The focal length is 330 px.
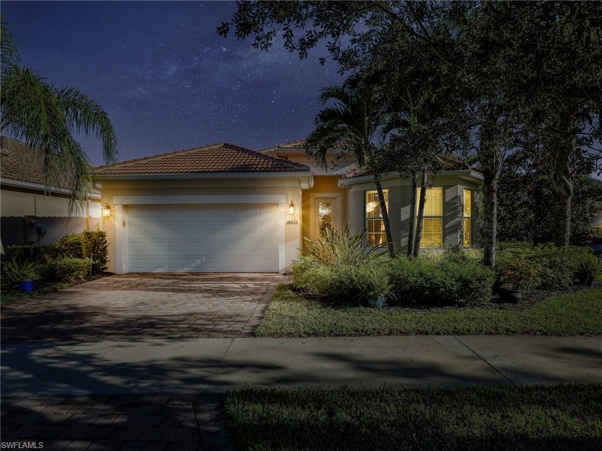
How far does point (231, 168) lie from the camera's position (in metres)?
11.0

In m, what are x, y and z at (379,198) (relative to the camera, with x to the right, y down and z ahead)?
(2.27, -0.79, 9.45)

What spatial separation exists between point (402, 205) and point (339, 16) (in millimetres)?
7214

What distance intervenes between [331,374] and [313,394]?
1.64 feet

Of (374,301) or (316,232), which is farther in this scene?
(316,232)

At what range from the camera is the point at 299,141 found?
15.4 m

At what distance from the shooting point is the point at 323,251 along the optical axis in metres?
8.34

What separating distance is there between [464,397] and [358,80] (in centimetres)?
571

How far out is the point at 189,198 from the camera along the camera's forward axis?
11.2m

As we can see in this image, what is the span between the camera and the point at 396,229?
1105 centimetres

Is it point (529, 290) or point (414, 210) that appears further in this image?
point (414, 210)

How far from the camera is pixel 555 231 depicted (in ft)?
36.4

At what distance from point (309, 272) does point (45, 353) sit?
4.86 m

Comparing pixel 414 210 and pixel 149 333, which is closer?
pixel 149 333

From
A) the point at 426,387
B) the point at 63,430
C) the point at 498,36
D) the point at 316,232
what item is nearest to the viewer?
the point at 63,430

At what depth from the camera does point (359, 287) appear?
652 centimetres

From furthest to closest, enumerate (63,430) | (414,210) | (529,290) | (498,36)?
(414,210)
(529,290)
(498,36)
(63,430)

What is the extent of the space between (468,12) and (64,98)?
892 centimetres

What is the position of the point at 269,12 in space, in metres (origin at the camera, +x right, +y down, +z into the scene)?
(-0.44, -2.98, 4.57)

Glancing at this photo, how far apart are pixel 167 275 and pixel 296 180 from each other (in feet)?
17.5

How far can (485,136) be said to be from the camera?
573 cm

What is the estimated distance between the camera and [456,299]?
651cm

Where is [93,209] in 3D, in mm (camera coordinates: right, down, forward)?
(-10757, -806, 16922)
